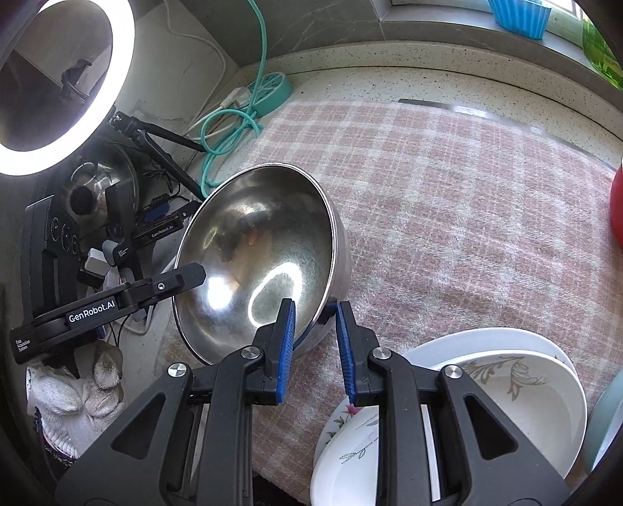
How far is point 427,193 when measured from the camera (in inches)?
7.08

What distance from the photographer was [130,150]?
39.6cm

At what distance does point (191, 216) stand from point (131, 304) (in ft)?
0.878

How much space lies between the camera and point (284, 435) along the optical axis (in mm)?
160

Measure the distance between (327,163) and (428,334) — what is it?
18.3cm

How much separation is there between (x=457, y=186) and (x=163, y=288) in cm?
24.0

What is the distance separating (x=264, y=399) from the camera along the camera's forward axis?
2.56 inches

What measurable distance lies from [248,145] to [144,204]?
321mm

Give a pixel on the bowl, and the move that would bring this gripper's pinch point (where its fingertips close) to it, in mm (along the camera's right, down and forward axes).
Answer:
[257,257], offset (-45, -27, 60)

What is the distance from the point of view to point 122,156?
1.324 ft

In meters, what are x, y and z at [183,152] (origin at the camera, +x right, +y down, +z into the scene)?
(-0.263, -0.190, 0.413)

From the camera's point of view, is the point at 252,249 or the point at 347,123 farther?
the point at 347,123

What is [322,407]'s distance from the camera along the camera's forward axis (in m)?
0.158

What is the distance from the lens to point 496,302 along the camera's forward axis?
0.130 meters

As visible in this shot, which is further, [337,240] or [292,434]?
[292,434]

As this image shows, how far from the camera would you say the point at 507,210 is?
14.5cm

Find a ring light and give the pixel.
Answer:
(58, 86)

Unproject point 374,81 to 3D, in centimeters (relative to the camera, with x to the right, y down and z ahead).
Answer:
(9.7, -25.8, 30.2)

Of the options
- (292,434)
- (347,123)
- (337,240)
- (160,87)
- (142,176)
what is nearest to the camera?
(337,240)
